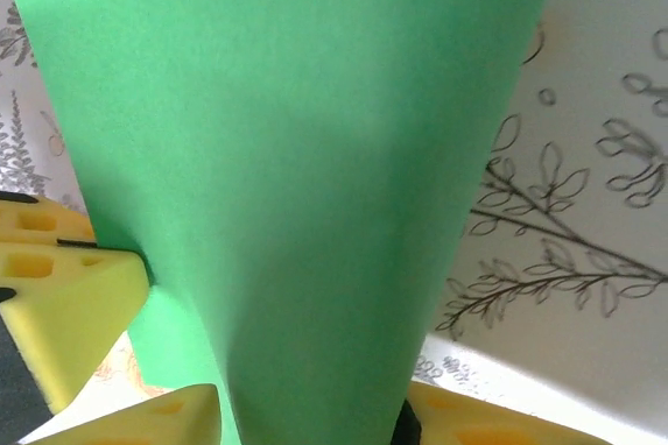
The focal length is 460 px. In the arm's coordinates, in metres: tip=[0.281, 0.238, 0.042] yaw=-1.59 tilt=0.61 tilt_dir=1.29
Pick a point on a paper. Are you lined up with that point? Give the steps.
Paper: at (295, 183)
Where the gripper would land if it went straight down: (304, 402)
Error right in the picture ≈ -0.001 m
Error up in the picture ≈ 0.045 m
Picture right, in the arm's axes = (cos(yaw), sin(yaw)) = (cos(-1.59), sin(-1.59)) = (-0.019, -1.000)
Picture up, in the arm's axes = (-sin(yaw), cos(yaw)) = (1.000, -0.019)
Move = error right × picture right + error up × picture up = -0.001 × (-0.019, -1.000) + 0.045 × (1.000, -0.019) = (0.045, 0.000) m
Goal = tip + move = (0.281, 0.238) + (0.045, 0.000) = (0.326, 0.238) m
Length of the move = √(0.045² + 0.000²) = 0.045 m
Lined up (within 0.02 m)? 0.045 ≥ 0.02, so no
